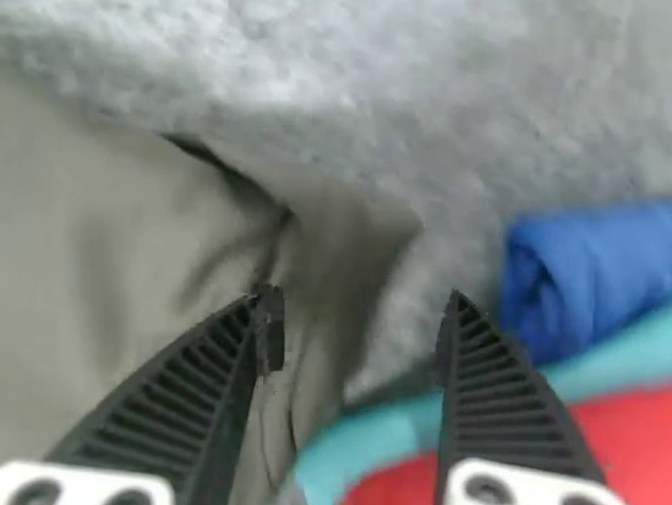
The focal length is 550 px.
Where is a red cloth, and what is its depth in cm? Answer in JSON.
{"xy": [630, 449], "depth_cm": 10.3}
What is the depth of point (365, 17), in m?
0.14
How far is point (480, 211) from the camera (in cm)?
15.2
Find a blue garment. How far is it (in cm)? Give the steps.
Position in the image: (606, 270)
Edges: (595, 208), (608, 336)
Apparent size = √((608 - 595)² + (336 - 208)²) = 129 px
Real size ≈ 3.1 cm
Distance from the camera = focal length × real size / apparent size = 550 × 3.1 / 129 = 13.2 cm
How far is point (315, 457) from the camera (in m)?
0.15
